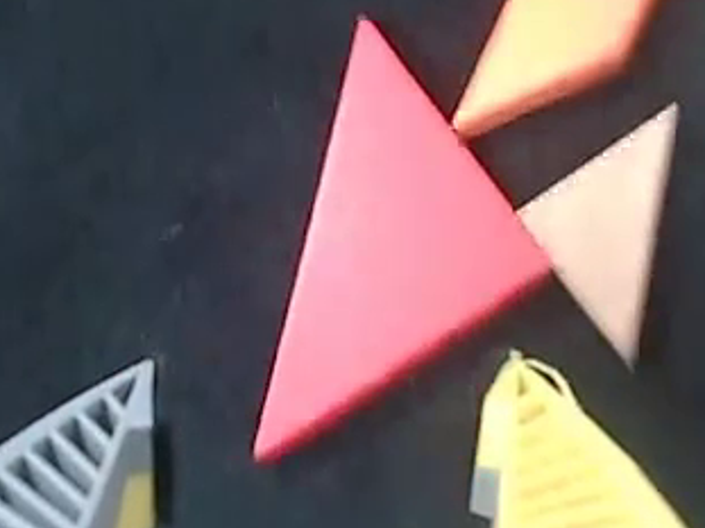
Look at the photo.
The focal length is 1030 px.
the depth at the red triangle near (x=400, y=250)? ~210 mm
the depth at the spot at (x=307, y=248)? ~216 mm
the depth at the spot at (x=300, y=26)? ~236 mm
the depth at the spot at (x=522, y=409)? ~123 mm
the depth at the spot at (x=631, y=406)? ~198 mm
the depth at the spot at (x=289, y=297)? ~221 mm
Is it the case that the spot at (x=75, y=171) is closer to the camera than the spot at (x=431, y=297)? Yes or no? no
